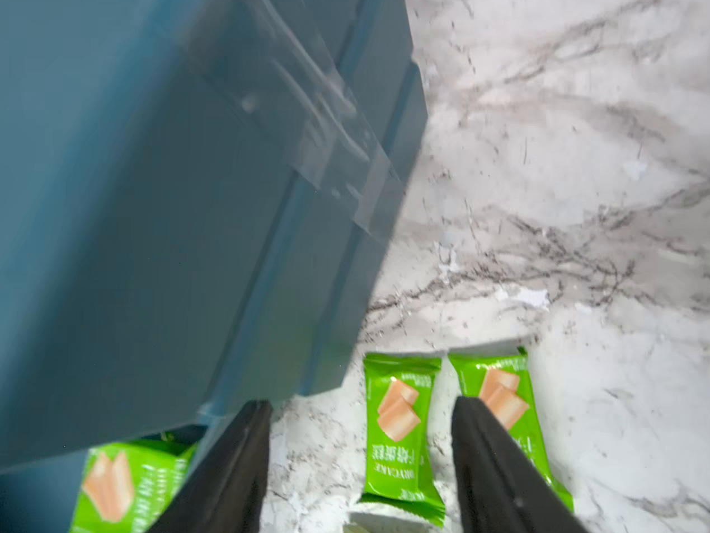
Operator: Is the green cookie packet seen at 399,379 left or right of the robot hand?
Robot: That's right.
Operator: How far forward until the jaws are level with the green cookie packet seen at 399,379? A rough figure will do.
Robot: 110 mm ahead.
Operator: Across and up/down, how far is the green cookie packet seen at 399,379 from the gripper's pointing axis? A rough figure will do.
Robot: Move 29 mm to the right and 111 mm down.
